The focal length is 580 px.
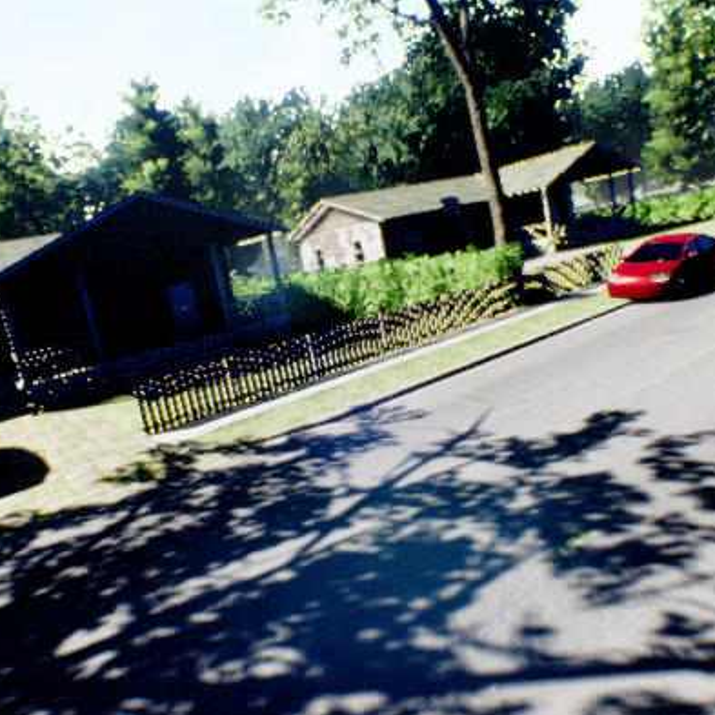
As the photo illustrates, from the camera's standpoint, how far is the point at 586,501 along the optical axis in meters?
7.15

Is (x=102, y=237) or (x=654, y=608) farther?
(x=102, y=237)

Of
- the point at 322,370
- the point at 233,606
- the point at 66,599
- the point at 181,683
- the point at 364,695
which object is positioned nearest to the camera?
the point at 364,695

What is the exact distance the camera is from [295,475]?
374 inches

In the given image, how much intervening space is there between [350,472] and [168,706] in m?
4.72

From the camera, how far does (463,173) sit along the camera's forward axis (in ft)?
208

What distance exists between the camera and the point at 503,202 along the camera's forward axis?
22.6 meters

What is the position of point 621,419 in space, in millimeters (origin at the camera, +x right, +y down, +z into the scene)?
(4093, 959, 9441)

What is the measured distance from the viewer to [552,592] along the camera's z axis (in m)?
5.62

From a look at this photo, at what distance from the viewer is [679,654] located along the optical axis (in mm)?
4674

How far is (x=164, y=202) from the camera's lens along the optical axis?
20.3 metres

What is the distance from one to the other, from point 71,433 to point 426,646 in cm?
1318

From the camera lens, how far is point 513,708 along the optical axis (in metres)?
4.40

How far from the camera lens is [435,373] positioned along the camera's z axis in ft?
45.8

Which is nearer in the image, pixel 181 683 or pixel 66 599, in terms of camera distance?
pixel 181 683

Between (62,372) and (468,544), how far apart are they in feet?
61.5

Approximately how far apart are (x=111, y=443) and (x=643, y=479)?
1130cm

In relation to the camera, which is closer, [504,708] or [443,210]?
[504,708]

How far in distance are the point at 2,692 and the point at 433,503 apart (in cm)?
514

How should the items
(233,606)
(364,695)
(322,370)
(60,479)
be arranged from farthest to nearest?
(322,370) → (60,479) → (233,606) → (364,695)

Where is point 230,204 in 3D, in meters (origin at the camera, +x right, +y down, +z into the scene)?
(-15.74, -18.70, 69.84)

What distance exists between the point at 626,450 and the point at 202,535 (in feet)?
19.6

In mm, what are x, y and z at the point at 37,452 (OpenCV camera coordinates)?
(-8060, 2364, 14128)
